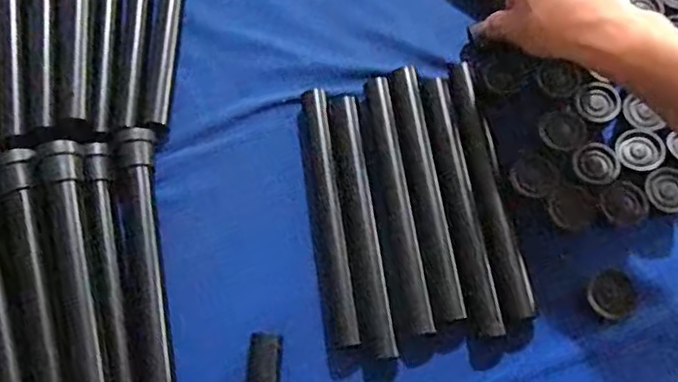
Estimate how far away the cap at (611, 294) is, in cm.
43.9
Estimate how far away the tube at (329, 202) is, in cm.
49.4
